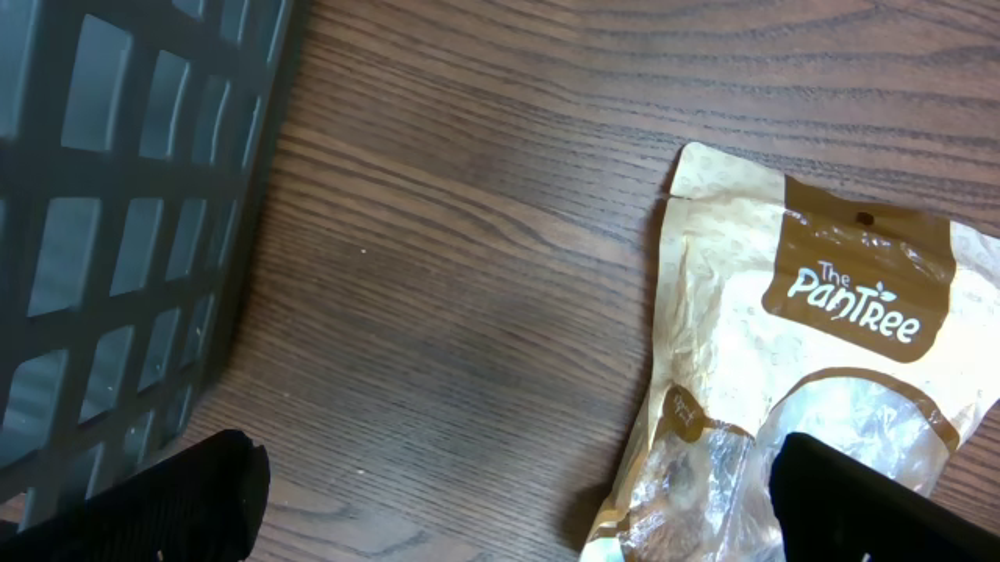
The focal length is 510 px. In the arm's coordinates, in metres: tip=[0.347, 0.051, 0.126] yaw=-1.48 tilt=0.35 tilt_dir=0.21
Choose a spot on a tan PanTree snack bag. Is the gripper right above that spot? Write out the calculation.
Tan PanTree snack bag: pixel (828, 295)
Going straight down, the gripper lands at: (511, 326)
Gap right in the picture: about 0.121 m
Gap up in the picture: about 0.020 m
Picture right, in the arm's axes = (cos(yaw), sin(yaw)) = (cos(-1.48), sin(-1.48)) = (0.091, -0.996)
Picture up, in the arm's axes = (-sin(yaw), cos(yaw)) = (0.996, 0.091)
Move = gap right * picture right + gap up * picture up = 0.121 * (0.091, -0.996) + 0.020 * (0.996, 0.091) = (0.031, -0.119) m
New position = tip + move = (0.347, 0.051) + (0.031, -0.119) = (0.378, -0.068) m
Distance to move = sqrt(0.031^2 + (-0.119)^2) = 0.123 m
Lined up (within 0.02 m)? 0.123 >= 0.02, so no
